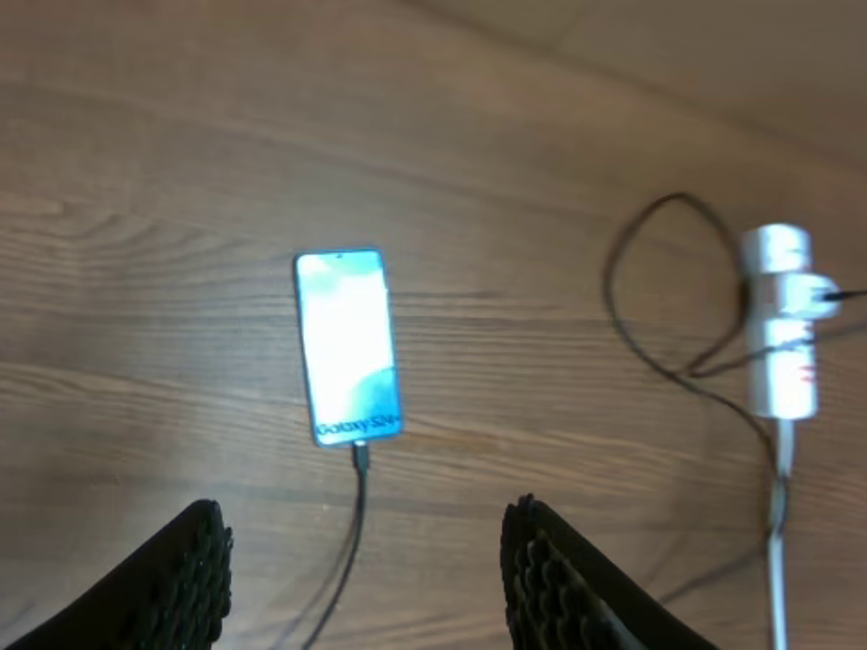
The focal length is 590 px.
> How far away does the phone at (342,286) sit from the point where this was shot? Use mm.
483 mm
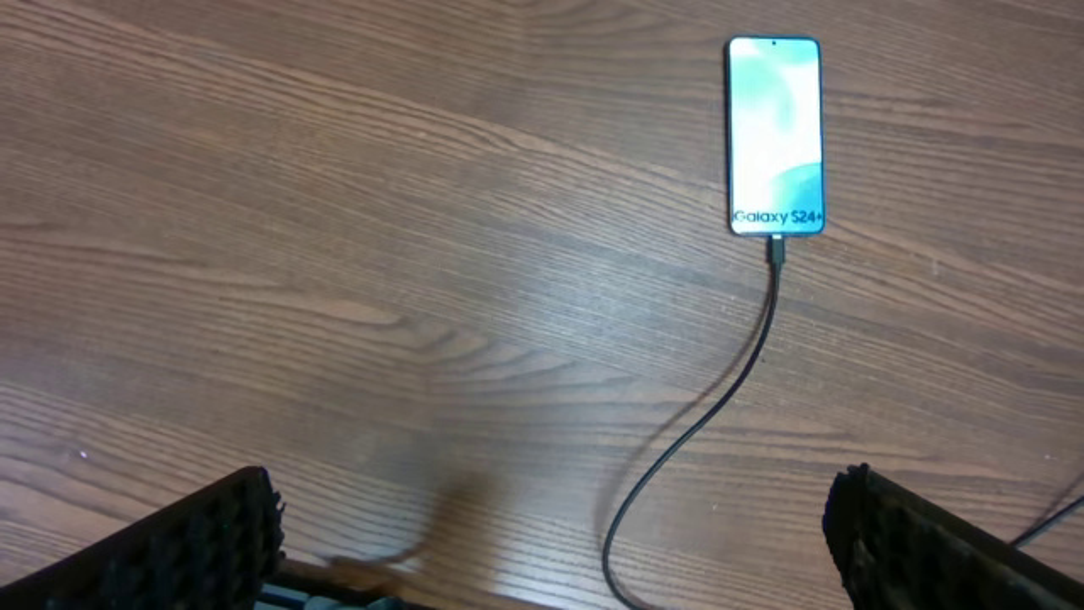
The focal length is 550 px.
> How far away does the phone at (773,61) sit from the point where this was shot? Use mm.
429 mm
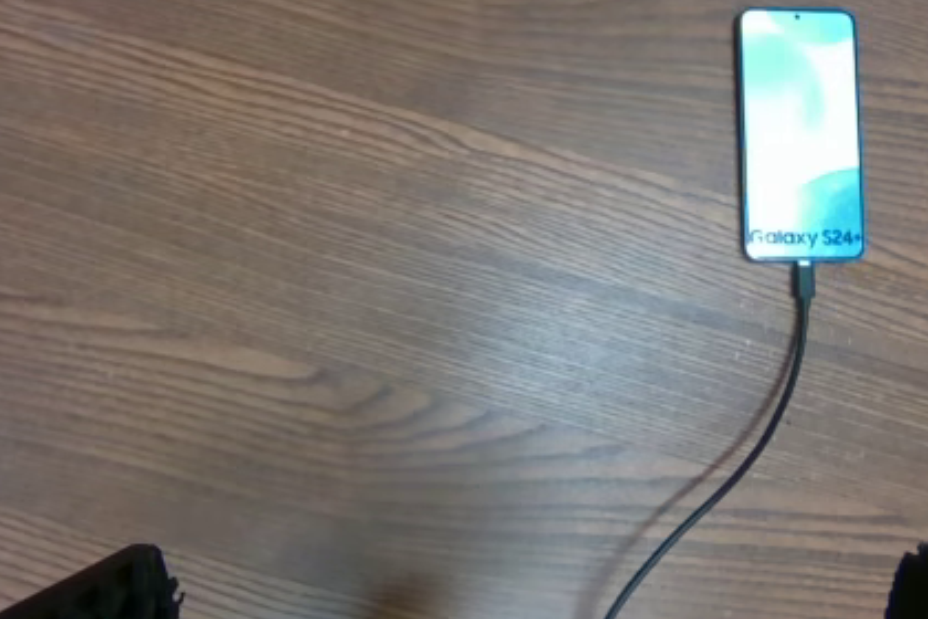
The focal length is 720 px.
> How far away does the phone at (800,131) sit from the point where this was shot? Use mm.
436 mm
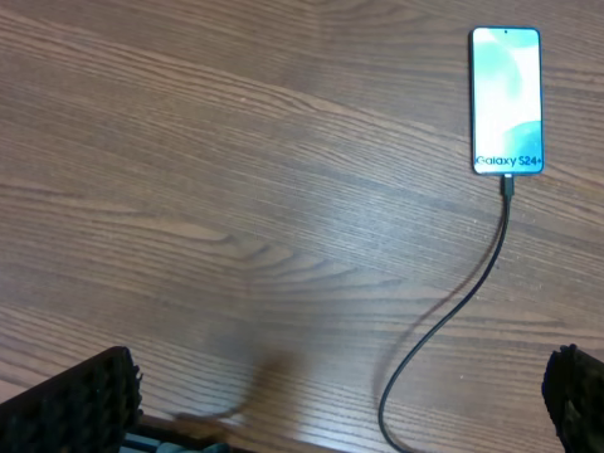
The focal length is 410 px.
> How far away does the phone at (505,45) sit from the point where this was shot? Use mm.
428 mm
